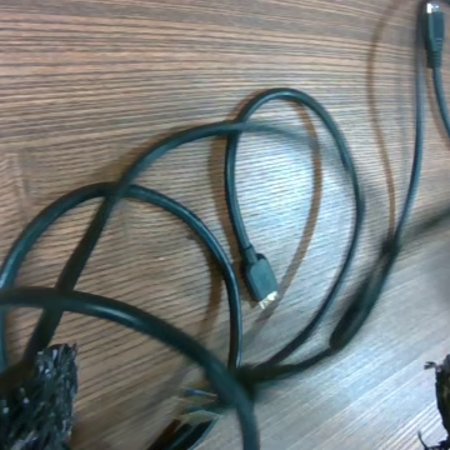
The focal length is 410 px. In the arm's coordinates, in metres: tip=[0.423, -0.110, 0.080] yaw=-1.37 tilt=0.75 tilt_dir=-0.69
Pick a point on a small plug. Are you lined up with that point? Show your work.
Small plug: pixel (435, 33)
Where the gripper would land if it went straight down: (128, 301)
Error right in the image ≈ 0.221 m
Error up in the image ≈ 0.175 m
Image right, in the arm's axes = (cos(yaw), sin(yaw)) = (cos(-1.37), sin(-1.37)) = (0.199, -0.980)
Image up, in the arm's axes = (-sin(yaw), cos(yaw)) = (0.980, 0.199)
Move = error right * image right + error up * image up = 0.221 * (0.199, -0.980) + 0.175 * (0.980, 0.199) = (0.215, -0.182) m
Goal = tip + move = (0.423, -0.110) + (0.215, -0.182) = (0.638, -0.292) m
Distance to move = sqrt(0.215^2 + (-0.182)^2) = 0.282 m
Lined up (within 0.02 m)? 0.282 >= 0.02, so no
